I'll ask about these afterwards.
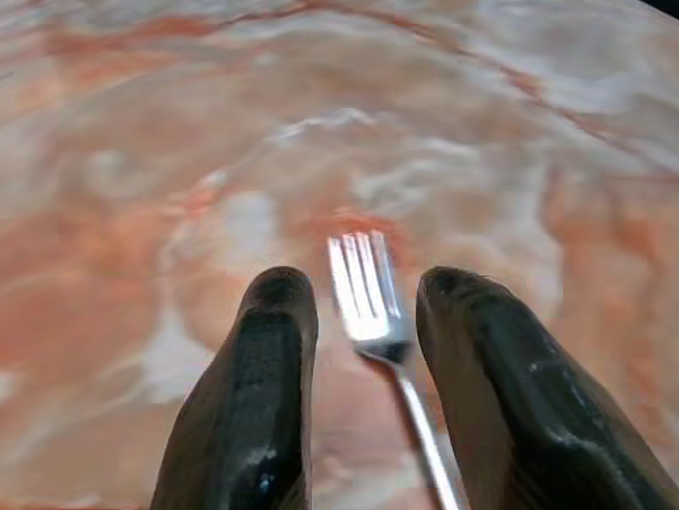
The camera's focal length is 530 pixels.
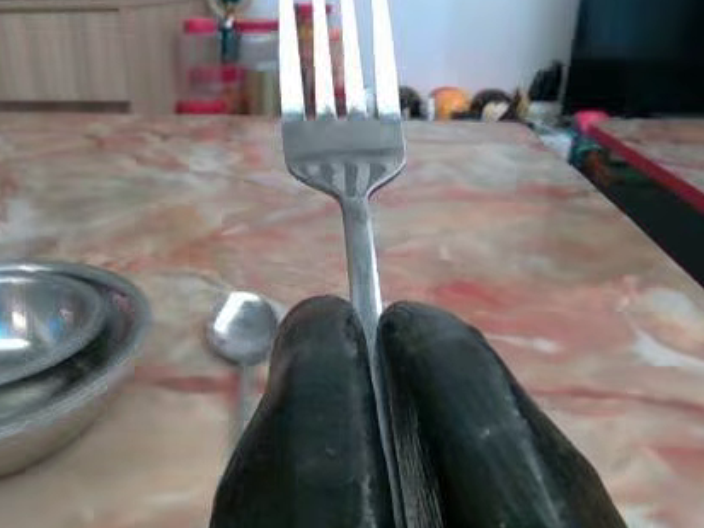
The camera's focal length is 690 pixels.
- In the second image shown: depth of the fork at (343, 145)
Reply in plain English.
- The camera is 13.4 cm from the fork at (343, 145).
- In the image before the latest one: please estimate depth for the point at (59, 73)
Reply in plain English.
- Its depth is about 36.3 cm.
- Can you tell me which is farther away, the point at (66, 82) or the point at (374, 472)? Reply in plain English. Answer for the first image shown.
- The point at (66, 82).
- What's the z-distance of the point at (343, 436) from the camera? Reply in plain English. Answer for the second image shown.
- 6.4 cm or so.
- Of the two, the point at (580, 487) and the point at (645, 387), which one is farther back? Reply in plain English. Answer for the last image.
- I think the point at (645, 387).
